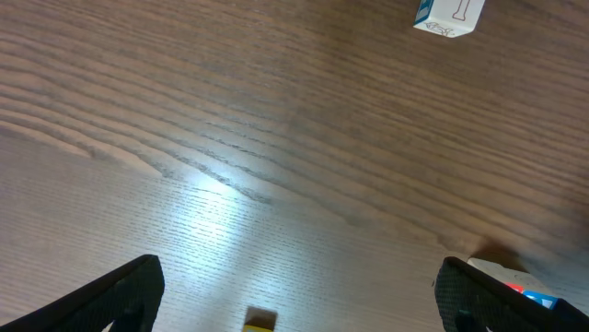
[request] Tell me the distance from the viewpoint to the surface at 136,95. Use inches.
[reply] 9.2
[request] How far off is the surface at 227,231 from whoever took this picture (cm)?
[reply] 26.3
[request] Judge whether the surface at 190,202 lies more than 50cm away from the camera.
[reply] no
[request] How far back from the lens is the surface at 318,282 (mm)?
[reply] 275
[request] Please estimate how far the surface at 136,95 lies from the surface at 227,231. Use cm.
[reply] 13.4
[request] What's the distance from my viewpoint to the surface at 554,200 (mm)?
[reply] 245
